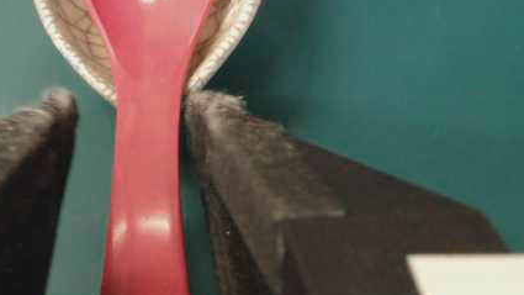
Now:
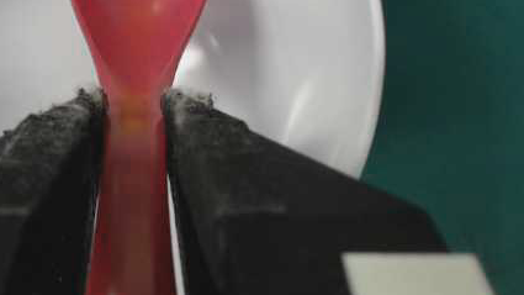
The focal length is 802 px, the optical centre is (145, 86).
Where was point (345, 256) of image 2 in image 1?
on the gripper
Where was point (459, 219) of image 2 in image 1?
out of view
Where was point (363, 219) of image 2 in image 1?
on the gripper
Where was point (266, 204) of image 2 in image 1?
on the gripper
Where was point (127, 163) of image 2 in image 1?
moved
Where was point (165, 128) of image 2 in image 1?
on the gripper
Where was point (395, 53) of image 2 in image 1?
out of view
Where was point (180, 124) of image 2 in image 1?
on the gripper
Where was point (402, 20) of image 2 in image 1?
out of view
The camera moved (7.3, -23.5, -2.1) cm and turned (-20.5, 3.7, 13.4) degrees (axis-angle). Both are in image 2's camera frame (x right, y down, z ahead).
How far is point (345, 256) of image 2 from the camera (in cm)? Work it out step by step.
Match in image 1: it moves with the camera, so can't triangulate
Estimated depth ≈ 7.9 cm
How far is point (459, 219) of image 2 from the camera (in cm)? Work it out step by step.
Match in image 1: out of view, so can't triangulate
Estimated depth ≈ 22.5 cm
